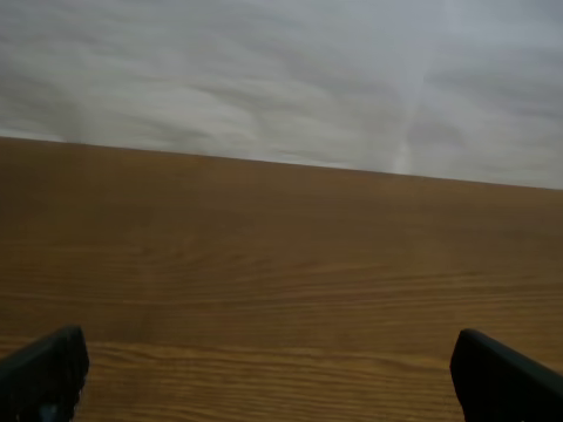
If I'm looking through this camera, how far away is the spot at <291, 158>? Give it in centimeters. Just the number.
64.2
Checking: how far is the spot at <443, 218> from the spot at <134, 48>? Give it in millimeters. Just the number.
505
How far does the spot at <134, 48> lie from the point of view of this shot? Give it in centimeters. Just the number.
53.5
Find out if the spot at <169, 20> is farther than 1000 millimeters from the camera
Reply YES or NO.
NO
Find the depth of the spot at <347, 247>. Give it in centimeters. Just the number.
44.9
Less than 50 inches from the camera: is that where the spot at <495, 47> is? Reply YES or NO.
YES
